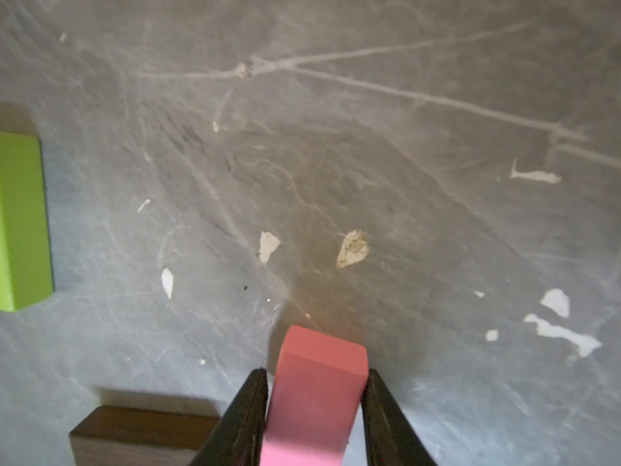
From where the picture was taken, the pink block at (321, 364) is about 8.1 centimetres away.
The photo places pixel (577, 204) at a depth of 7.7 centimetres.
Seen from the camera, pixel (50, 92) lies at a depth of 8.9 centimetres.
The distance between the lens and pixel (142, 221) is 9.6 centimetres.
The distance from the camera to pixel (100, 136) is 9.1 centimetres.
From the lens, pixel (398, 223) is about 8.5 centimetres away.
